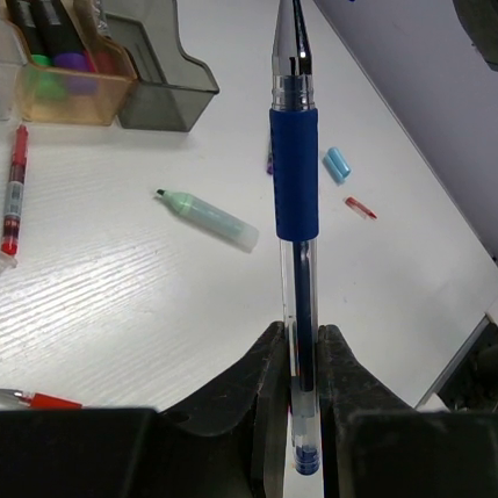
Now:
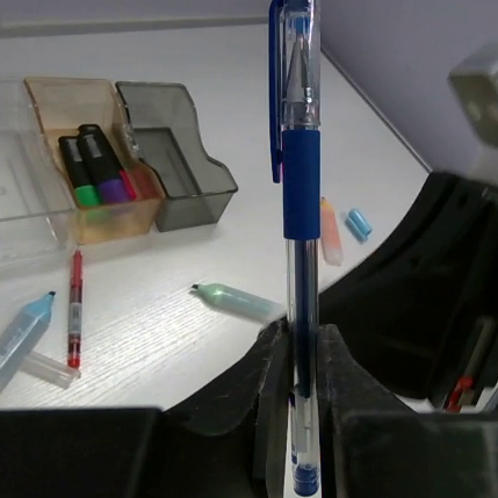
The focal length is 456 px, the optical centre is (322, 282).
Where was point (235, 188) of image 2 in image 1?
[216, 90]
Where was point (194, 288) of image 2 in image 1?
[159, 194]
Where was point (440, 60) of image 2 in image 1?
[431, 15]
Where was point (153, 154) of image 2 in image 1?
[121, 41]
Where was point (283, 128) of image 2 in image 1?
moved
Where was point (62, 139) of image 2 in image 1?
[10, 0]
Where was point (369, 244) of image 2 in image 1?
[346, 187]
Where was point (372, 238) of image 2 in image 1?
[349, 181]
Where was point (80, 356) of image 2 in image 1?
[18, 243]
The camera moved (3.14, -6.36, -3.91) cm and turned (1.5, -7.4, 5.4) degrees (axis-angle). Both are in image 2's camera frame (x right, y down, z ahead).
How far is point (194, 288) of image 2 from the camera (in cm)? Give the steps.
Same point in image 1: (159, 194)
Lens distortion: small
Corrected for the turn = (159, 194) rotated by (-1.5, 7.4, -5.4) degrees = (217, 222)
Parallax in y = 222 - 288 = -66 px
Pixels from centre = 222 - 282 = -60 px
Depth = (focal length * move down - pixels from centre * move ahead) / parallax = (456 * (-6.36) - (-60) * (-3.91)) / (-66) = (-2900.16 - 234.6) / (-66) = -3134.76 / (-66) = 47.5 cm
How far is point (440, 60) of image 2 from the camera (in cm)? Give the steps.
Same point in image 1: (431, 15)
Lens distortion: small
Corrected for the turn = (431, 15) rotated by (-1.5, 7.4, -5.4) degrees = (467, 9)
Parallax in y = 9 - 60 = -51 px
Pixels from centre = 9 - 282 = -273 px
Depth = (focal length * move down - pixels from centre * move ahead) / parallax = (456 * (-6.36) - (-273) * (-3.91)) / (-51) = (-2900.16 - 1067.43) / (-51) = -3967.59 / (-51) = 77.8 cm
